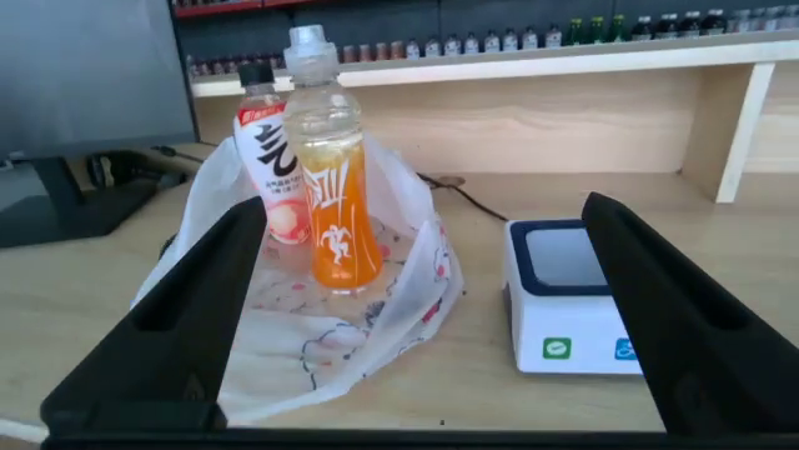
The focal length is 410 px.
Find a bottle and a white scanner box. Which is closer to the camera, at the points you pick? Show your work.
Bottle: at (322, 110), depth ≈ 32.3 cm
White scanner box: at (569, 338), depth ≈ 28.1 cm
Compare the depths: 28.1 < 32.3
Closer to the camera: white scanner box
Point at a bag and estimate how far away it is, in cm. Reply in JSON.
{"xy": [320, 338], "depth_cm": 35.4}
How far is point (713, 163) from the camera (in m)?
0.510
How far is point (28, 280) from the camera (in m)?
0.498
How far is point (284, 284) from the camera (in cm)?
44.0
